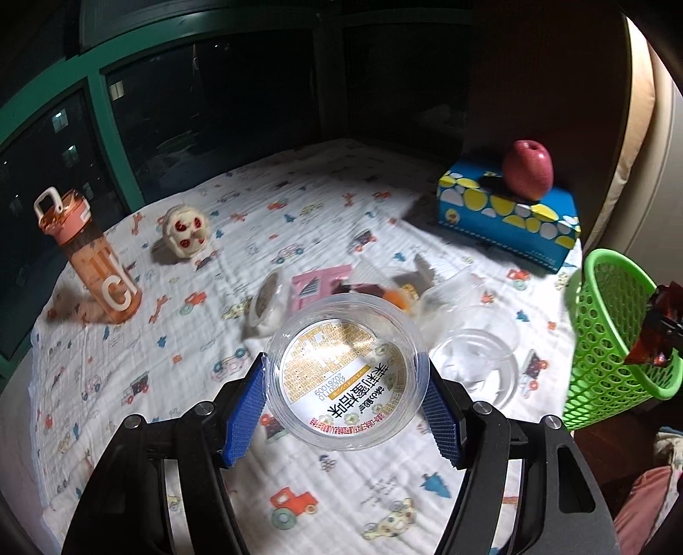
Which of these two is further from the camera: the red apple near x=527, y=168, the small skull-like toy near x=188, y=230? Between the red apple near x=527, y=168 and the small skull-like toy near x=188, y=230, the one lying at greater depth is the small skull-like toy.
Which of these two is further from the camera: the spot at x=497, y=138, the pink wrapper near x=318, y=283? Between the spot at x=497, y=138 and the pink wrapper near x=318, y=283, the one lying at greater depth is the spot at x=497, y=138.
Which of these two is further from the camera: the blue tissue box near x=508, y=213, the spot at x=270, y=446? Between the blue tissue box near x=508, y=213 and the spot at x=270, y=446, the one lying at greater depth is the blue tissue box near x=508, y=213.
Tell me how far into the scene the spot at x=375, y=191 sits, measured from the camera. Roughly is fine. The spot at x=375, y=191 is at a depth of 49 centimetres.
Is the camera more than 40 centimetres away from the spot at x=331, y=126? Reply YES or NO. YES
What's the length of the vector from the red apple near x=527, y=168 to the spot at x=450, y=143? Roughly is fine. Straight-line distance, the red apple near x=527, y=168 to the spot at x=450, y=143: 37 centimetres.
